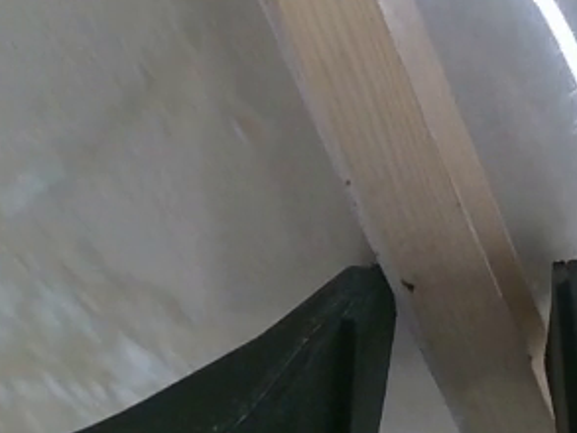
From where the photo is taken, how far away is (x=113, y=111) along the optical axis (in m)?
0.15

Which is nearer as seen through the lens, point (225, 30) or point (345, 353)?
point (345, 353)

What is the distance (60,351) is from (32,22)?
56mm

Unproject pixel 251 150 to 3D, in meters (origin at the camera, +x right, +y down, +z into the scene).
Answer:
(-0.006, -0.011, 0.147)

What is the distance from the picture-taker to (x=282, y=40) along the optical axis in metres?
0.13

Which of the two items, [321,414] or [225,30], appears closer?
[321,414]

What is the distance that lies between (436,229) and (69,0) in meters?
0.07

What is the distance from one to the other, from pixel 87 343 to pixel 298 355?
0.227ft

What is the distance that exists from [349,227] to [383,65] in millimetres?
34

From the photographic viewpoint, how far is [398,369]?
160 mm

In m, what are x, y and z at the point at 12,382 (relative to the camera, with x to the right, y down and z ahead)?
(-0.045, 0.028, 0.165)

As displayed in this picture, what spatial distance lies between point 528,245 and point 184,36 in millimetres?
68

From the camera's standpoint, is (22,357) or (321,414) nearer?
(321,414)

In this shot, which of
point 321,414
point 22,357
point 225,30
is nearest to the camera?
point 321,414

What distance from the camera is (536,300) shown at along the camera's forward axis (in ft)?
0.50

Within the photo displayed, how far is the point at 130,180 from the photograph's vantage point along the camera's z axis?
150mm

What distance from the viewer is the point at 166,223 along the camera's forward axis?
152mm

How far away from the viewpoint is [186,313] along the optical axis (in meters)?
0.16

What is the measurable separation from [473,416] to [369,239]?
38 mm

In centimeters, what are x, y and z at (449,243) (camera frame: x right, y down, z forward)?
(2.6, 0.4, 13.5)

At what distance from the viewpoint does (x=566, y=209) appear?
146 millimetres

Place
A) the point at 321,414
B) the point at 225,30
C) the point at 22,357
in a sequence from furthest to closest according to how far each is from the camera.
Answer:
1. the point at 22,357
2. the point at 225,30
3. the point at 321,414

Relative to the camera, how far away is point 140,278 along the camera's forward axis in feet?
0.51
